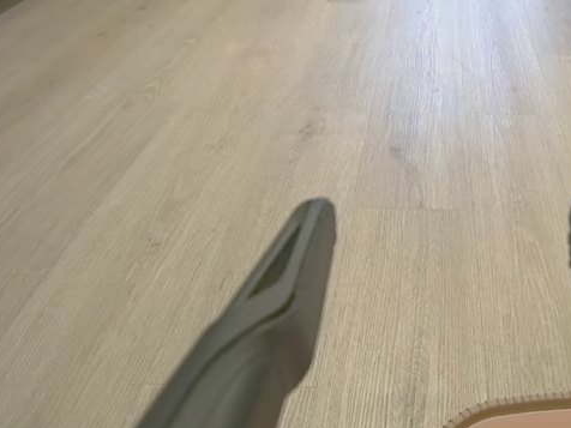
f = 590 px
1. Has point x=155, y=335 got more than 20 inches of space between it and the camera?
Yes.
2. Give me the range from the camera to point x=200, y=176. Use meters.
Somewhere near 1.016 meters.
